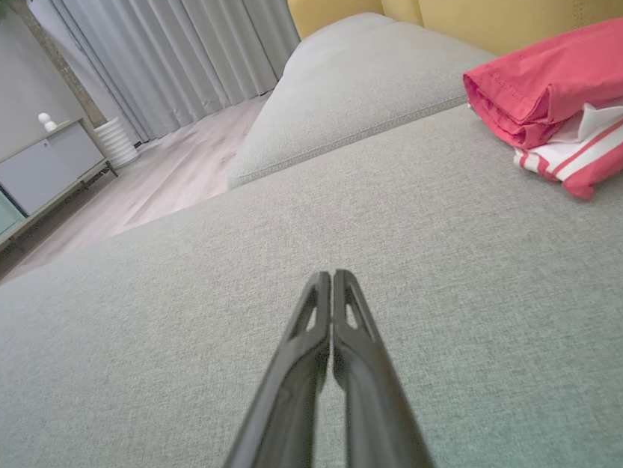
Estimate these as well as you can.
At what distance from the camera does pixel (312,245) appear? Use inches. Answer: 10.7 inches
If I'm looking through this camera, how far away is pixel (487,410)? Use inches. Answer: 5.7 inches
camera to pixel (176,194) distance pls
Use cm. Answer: 196.7 centimetres
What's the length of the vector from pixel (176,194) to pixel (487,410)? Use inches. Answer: 78.7 inches
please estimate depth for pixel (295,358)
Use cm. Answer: 7.3 centimetres
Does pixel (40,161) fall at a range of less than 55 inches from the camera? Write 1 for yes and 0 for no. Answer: 0
